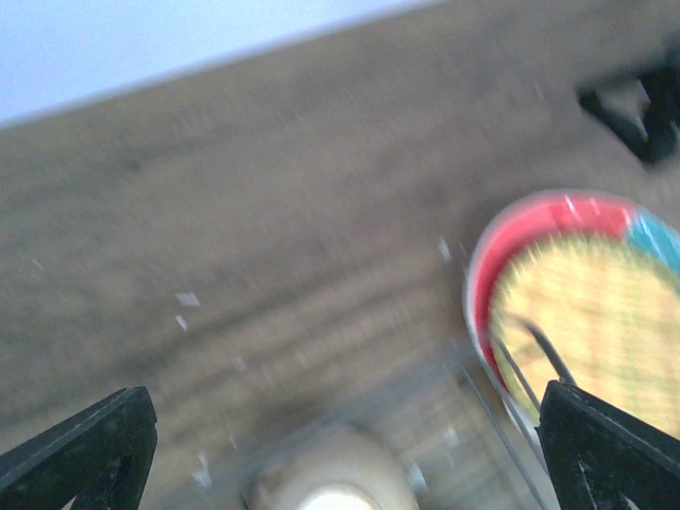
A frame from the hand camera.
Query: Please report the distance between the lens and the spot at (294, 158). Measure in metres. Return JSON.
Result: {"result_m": 0.407}
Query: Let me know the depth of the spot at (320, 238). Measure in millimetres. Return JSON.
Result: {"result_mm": 381}
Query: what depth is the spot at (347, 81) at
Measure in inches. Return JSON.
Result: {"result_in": 17.4}
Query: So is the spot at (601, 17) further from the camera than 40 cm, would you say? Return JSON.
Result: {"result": true}
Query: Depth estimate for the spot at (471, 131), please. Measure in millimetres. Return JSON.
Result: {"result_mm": 432}
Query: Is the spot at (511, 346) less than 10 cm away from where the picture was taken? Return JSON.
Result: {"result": false}
